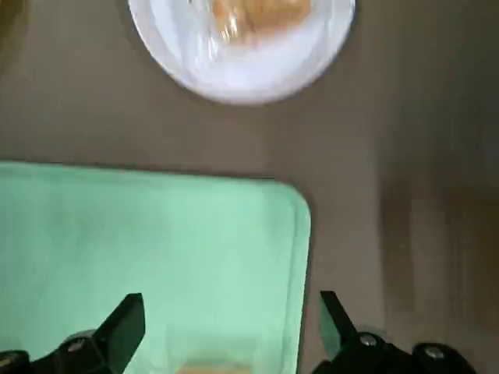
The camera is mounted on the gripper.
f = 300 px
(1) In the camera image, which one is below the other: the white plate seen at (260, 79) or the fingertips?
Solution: The fingertips appear below the white plate seen at (260, 79) in the camera image.
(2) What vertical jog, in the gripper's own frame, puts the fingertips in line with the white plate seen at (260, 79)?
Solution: Shift 13.6 cm up.
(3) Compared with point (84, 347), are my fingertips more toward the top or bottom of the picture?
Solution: The fingertips are nearer the top of the picture than point (84, 347).
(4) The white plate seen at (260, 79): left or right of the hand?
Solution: The white plate seen at (260, 79)? right.
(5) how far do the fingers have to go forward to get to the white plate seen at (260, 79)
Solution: About 12.4 cm, forward only.
